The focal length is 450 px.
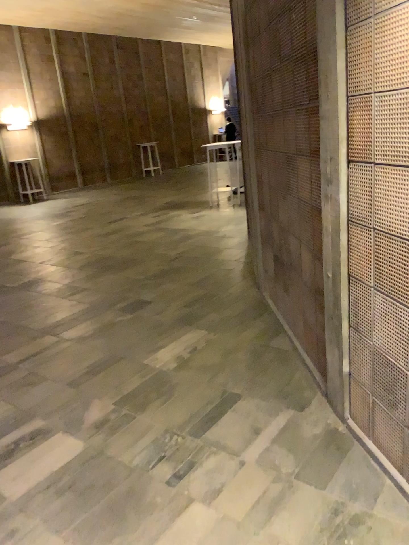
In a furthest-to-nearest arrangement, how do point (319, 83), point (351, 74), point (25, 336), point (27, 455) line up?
point (25, 336) > point (27, 455) > point (319, 83) > point (351, 74)

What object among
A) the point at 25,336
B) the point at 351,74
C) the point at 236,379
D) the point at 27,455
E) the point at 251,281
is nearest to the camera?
the point at 351,74

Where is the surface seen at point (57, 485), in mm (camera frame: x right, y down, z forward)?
(-683, 1024, 2117)

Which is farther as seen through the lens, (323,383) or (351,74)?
(323,383)

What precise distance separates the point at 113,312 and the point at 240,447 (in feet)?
7.17

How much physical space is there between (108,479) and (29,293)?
10.6 feet

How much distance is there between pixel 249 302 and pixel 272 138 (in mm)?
1559

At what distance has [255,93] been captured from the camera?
129 inches

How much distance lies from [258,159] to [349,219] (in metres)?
1.65

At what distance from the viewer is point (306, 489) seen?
6.33 feet

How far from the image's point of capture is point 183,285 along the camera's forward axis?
4.61 m

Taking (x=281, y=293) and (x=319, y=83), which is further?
(x=281, y=293)

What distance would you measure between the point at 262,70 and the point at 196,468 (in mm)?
2475

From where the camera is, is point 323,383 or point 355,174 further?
point 323,383

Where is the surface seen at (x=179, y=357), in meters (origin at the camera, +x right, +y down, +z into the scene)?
(-0.17, 0.64, 3.18)

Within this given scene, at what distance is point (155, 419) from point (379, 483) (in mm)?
1185

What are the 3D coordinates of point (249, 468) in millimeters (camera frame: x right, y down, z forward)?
(211, 932, 2090)

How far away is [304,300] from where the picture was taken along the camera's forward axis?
2.76m

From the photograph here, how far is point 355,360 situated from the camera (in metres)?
2.05

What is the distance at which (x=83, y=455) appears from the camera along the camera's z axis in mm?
2299

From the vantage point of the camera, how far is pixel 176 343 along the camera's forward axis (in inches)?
134

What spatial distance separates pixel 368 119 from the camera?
168cm

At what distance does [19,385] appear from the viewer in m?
3.06
